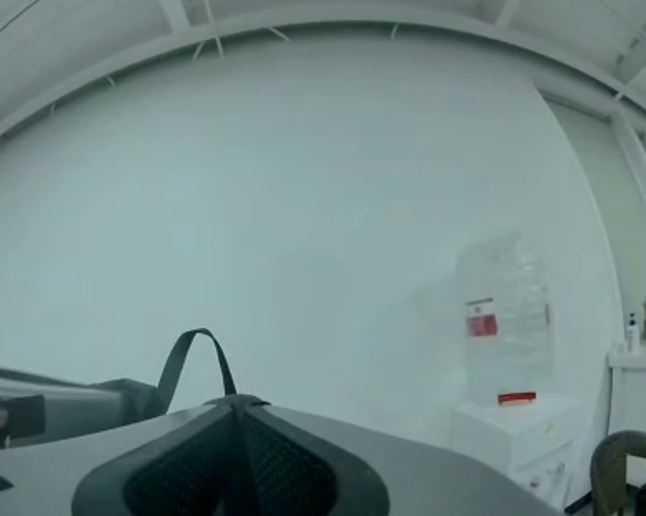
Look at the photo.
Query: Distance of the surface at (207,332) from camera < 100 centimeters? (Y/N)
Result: Y.
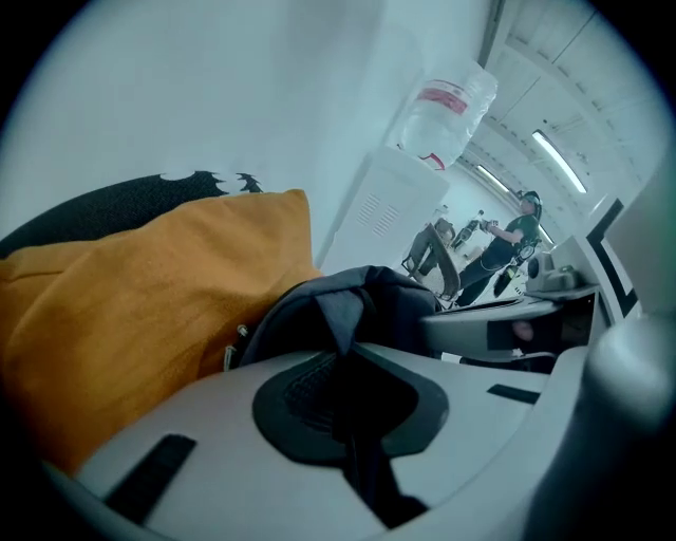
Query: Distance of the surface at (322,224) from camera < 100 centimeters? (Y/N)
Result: Y.
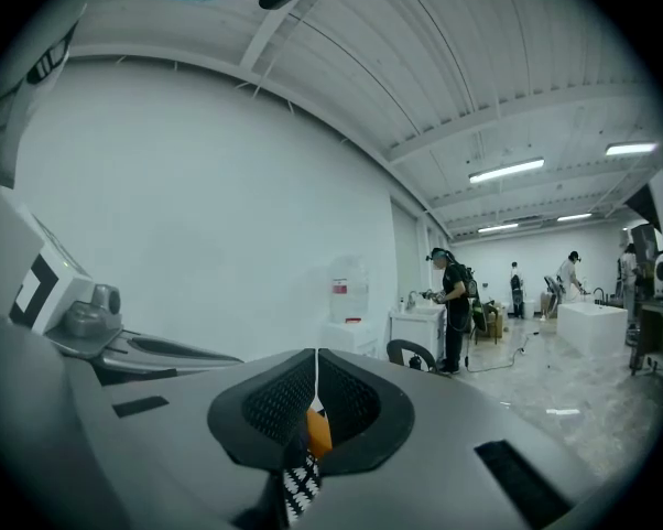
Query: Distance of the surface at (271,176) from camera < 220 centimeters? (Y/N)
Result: Y.
